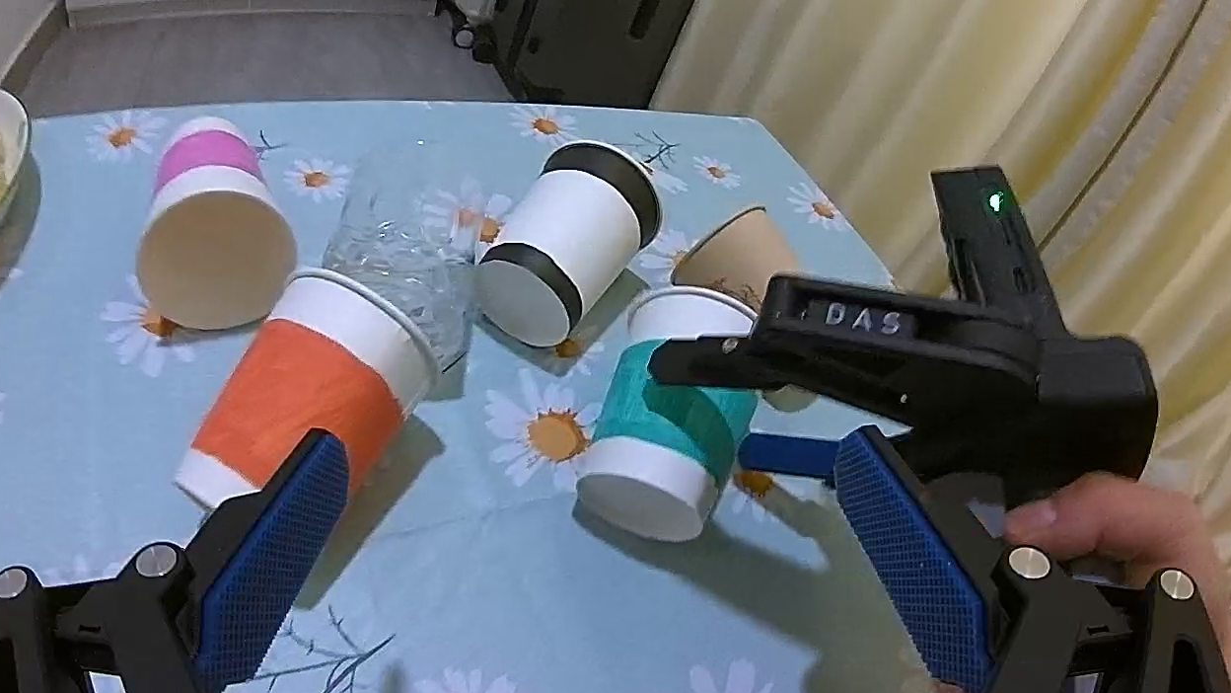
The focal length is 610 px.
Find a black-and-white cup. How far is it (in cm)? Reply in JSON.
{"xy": [574, 248], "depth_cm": 28.1}
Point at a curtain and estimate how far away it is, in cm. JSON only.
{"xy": [1038, 1], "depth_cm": 66.0}
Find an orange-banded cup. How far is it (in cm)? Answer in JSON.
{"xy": [318, 386], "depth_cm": 17.9}
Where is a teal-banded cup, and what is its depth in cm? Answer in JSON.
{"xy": [673, 435], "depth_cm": 22.1}
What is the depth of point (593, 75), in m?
1.212
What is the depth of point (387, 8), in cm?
140.1
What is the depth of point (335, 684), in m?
0.161
